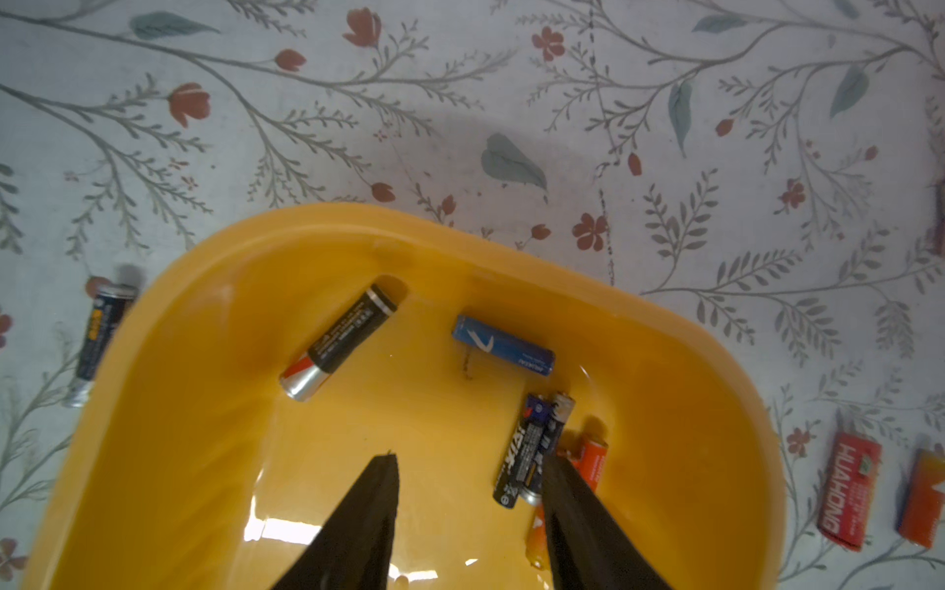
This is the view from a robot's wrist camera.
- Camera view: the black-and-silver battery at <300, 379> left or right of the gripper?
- Should be left.
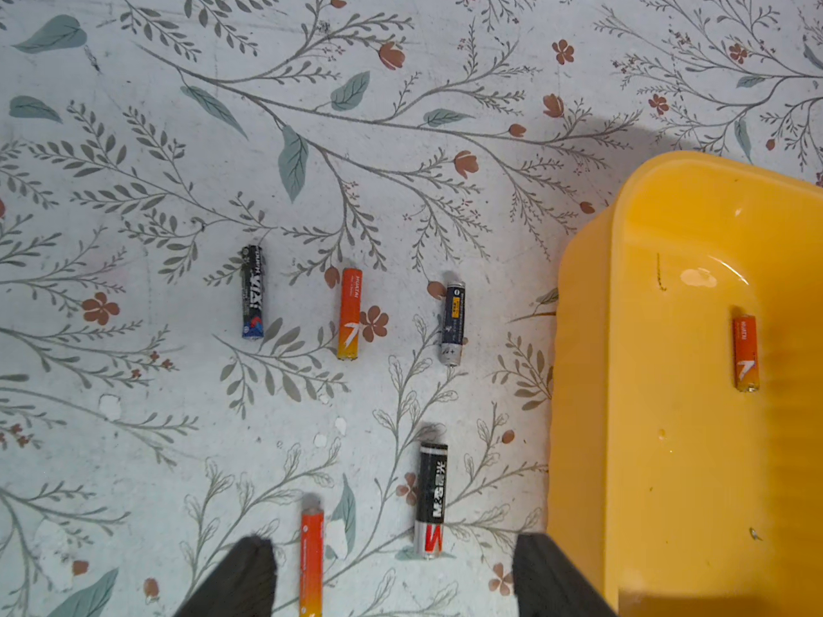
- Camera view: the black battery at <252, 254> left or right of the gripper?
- Should be left.
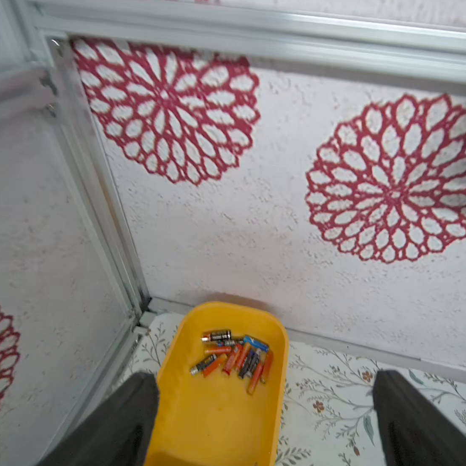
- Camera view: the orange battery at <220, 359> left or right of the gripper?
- Should be left.
